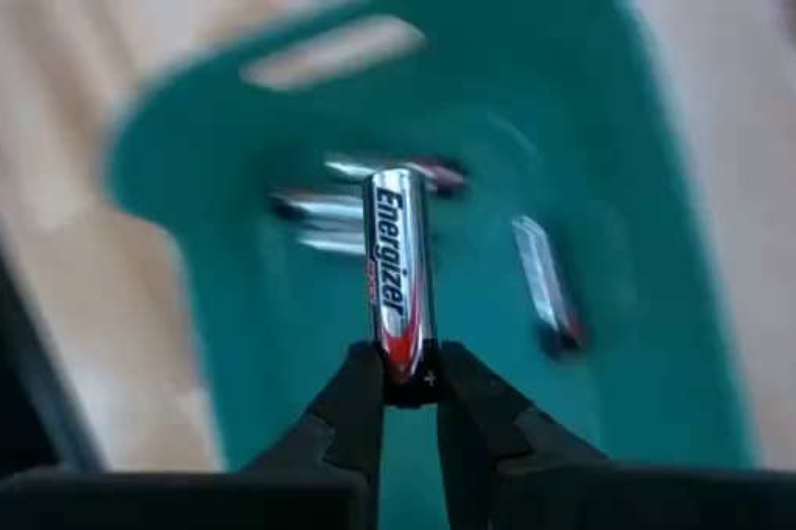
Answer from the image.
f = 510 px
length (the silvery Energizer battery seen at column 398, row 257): 47mm
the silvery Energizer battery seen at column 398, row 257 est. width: 12mm
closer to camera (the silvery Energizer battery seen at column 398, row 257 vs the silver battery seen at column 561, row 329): The silvery Energizer battery
